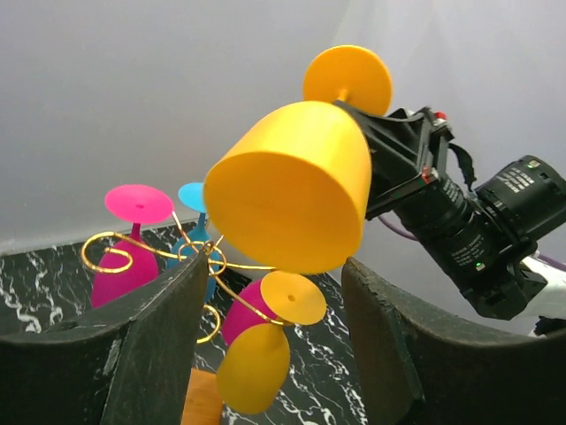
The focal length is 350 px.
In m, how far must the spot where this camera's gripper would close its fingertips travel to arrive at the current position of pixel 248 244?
0.04

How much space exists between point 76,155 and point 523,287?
77.5 cm

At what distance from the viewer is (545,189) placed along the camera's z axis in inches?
11.02

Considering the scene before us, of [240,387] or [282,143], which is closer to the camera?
[282,143]

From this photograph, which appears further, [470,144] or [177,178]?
[177,178]

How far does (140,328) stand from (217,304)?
0.72 meters

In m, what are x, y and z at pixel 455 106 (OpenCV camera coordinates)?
(0.391, -0.236, 0.748)

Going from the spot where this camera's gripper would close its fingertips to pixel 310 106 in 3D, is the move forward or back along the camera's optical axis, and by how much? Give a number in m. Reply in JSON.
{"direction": "forward", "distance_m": 0.041}

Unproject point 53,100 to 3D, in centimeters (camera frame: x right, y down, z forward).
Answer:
(-40.8, -20.9, 62.6)

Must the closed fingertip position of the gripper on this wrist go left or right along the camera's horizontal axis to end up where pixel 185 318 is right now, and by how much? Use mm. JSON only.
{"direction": "left", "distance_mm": 28}

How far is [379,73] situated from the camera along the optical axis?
26.5 centimetres

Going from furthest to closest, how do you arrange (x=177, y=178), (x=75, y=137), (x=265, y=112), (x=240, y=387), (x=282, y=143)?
(x=265, y=112), (x=177, y=178), (x=75, y=137), (x=240, y=387), (x=282, y=143)

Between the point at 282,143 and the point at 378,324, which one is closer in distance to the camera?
the point at 378,324

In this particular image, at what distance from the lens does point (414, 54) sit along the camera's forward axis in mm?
795

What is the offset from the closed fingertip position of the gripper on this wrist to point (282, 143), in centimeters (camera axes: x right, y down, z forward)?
(0.4, -5.0, 0.4)

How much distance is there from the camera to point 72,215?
77.2 cm

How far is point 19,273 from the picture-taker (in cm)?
66.1

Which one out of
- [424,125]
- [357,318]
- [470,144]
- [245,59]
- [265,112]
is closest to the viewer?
[357,318]

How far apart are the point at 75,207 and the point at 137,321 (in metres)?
0.81

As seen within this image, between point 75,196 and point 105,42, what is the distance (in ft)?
1.08

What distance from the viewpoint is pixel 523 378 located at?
1.67 inches

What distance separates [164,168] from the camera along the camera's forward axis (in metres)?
0.87

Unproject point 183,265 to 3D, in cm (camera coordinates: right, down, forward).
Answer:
(-3.3, 1.8, 12.4)

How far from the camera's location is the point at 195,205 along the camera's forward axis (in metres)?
0.45

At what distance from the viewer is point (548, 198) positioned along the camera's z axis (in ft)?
0.92

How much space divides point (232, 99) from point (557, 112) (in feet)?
2.27

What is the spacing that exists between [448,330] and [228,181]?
0.387 feet
